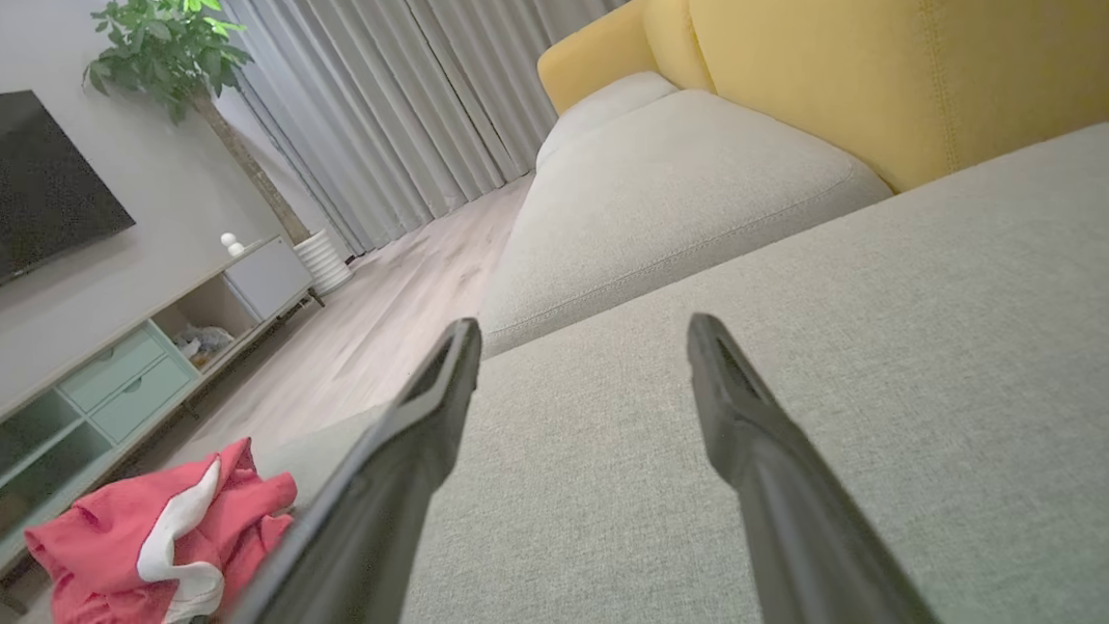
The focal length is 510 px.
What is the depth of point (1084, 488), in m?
0.173
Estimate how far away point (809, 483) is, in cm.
6.8
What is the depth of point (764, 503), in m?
0.070
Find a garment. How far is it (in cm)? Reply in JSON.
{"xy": [158, 544], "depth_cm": 29.4}
